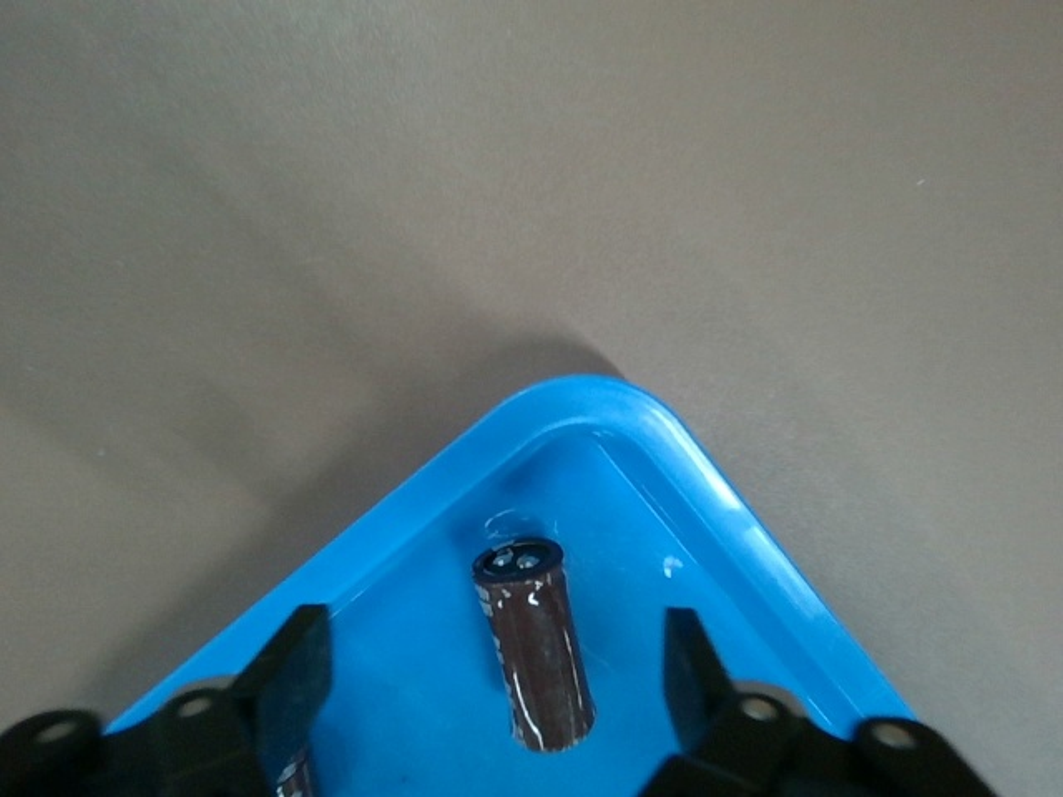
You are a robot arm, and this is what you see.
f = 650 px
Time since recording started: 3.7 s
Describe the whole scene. A blue plastic tray with a rounded corner rests on a plain grey-brown surface. Inside it lies a shiny dark brown cylinder with two metal terminals on its end, and part of a similar-looking object shows near the bottom left. Two black gripper fingers reach in from the lower edge of the photo.
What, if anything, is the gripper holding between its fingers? The gripper's fingers are open and nothing is held between them.
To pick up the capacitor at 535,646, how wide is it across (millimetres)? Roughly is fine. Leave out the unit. 24
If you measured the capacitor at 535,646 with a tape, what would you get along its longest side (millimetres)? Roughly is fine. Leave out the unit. 65
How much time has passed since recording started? 3.7 seconds
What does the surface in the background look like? A plain, matte grey-brown surface
